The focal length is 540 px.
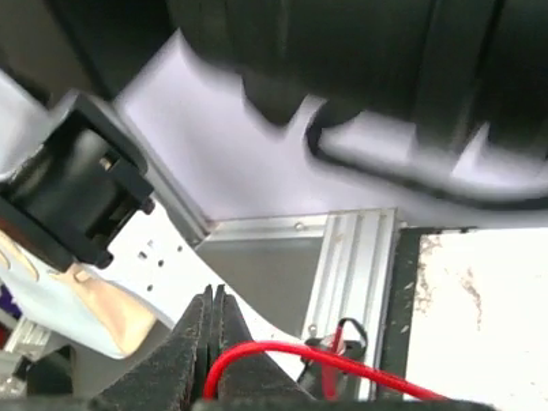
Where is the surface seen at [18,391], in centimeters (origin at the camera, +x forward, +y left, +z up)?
(74.3, 37.4, -27.2)

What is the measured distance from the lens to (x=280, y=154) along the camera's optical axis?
0.67 metres

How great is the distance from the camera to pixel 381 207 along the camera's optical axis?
0.72m

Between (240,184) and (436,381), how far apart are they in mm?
356

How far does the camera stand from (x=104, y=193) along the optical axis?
13.22 inches

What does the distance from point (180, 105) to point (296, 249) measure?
0.25 m

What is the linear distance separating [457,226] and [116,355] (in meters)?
0.47

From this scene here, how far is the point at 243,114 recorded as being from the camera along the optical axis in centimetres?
62.9

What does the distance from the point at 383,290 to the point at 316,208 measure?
16.4 centimetres

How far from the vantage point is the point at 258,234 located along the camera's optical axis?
30.32 inches

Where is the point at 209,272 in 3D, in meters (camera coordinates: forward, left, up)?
(0.396, 0.049, -0.050)

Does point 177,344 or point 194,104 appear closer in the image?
point 177,344

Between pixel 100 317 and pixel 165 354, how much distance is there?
599mm

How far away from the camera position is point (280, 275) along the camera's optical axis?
2.334 feet

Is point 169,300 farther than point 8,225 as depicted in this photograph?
Yes

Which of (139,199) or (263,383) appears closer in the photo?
(263,383)

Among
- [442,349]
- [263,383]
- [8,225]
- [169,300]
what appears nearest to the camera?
[263,383]

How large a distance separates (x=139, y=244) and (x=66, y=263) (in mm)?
51

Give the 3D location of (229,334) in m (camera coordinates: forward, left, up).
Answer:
(0.109, 0.009, -0.026)

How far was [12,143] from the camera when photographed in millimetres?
237

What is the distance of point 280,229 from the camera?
0.76 metres

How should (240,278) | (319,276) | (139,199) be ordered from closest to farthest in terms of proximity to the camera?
(139,199) < (319,276) < (240,278)

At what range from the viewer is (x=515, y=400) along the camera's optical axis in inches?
19.80
